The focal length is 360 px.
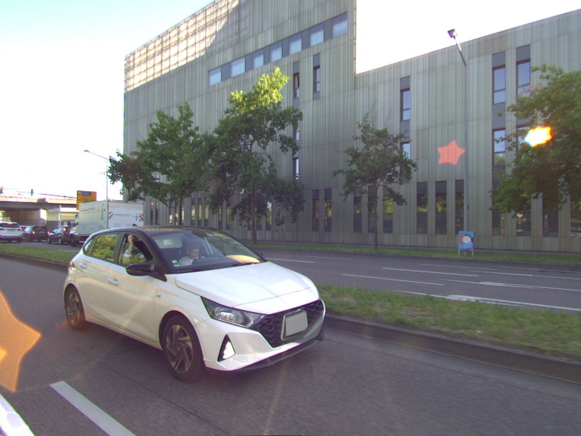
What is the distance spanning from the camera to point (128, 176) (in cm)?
4061

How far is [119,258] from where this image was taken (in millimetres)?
5532

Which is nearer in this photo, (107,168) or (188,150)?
(188,150)

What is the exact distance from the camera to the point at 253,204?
27472mm

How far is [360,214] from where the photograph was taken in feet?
97.2

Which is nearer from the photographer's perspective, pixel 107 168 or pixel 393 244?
pixel 393 244

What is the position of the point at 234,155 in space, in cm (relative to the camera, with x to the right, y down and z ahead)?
(-454, -491, 2910)

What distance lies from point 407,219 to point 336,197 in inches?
253

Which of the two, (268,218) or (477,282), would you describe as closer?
(477,282)

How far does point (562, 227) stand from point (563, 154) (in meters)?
9.34

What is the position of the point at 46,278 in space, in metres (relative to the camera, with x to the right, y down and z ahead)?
(-6.82, 1.65, 9.90)

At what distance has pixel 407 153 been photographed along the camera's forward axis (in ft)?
74.6

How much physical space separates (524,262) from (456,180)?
1045 centimetres

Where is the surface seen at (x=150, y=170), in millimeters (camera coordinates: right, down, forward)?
(-15874, -5187, 40356)

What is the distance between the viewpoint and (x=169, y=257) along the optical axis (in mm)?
6130

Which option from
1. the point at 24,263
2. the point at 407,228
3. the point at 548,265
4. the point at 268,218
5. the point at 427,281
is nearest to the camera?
the point at 427,281

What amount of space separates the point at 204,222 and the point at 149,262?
3742cm

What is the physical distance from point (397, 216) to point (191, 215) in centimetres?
2606

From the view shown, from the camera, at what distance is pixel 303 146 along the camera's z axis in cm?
3327

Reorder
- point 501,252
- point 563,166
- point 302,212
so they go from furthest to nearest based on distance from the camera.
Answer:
point 302,212
point 501,252
point 563,166

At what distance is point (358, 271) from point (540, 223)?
53.6ft

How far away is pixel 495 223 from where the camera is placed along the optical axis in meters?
23.6

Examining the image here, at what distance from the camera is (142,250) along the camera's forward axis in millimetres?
5666
